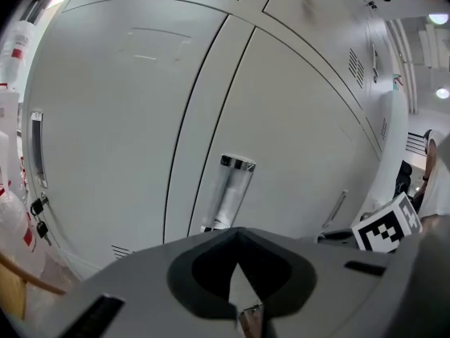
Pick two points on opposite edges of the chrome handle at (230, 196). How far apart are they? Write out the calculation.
Real size ≈ 3.5 cm
Edge pixels: (214, 191), (242, 200)
Size in the image = √((242 − 214)² + (200 − 191)²) = 29 px
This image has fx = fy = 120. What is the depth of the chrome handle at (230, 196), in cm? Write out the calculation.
Distance from the camera = focal length × real size ÷ size in the image = 120 × 3.5 ÷ 29 = 14.5 cm
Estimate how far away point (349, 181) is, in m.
0.225
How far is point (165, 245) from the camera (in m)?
0.066
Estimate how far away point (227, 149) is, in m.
0.118
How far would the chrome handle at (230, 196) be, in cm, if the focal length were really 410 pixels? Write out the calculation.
Distance from the camera = focal length × real size ÷ size in the image = 410 × 3.5 ÷ 29 = 49.5 cm
